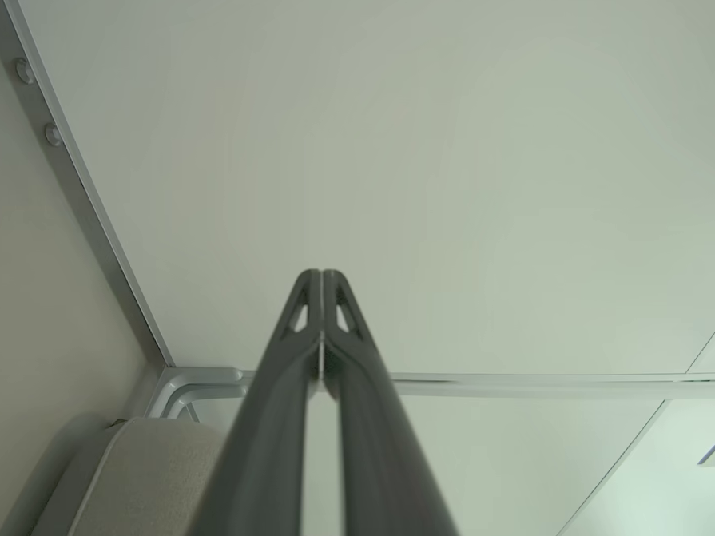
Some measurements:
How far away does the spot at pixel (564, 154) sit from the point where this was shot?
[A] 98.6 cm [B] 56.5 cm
B
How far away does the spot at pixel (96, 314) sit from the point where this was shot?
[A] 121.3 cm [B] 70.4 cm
B
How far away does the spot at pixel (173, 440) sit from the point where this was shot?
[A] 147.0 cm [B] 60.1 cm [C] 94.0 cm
B
